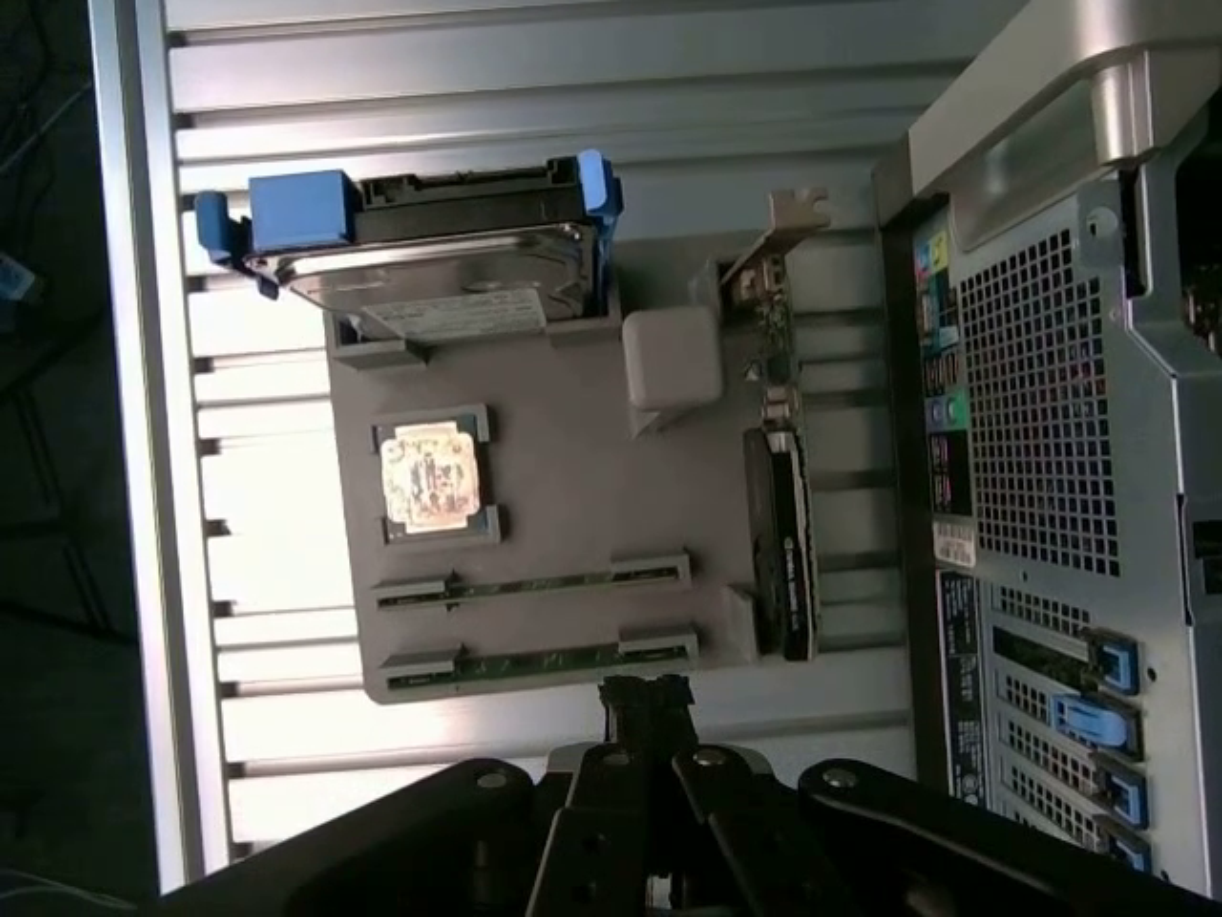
A robot must accept the correct claim about distance to the camera. Which does it accept: the square silver processor chip at pixel <430, 469> is nearer or the hard drive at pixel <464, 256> is nearer?
=> The hard drive is nearer
If the gripper traveled in a straight line from the camera to each object, which trip would be shorter, the hard drive or the square silver processor chip at pixel <430, 469>?
=> The hard drive
With scissors working up from the picture's bottom, which of the hard drive or the square silver processor chip at pixel <430, 469> do they reach first?
=> The square silver processor chip
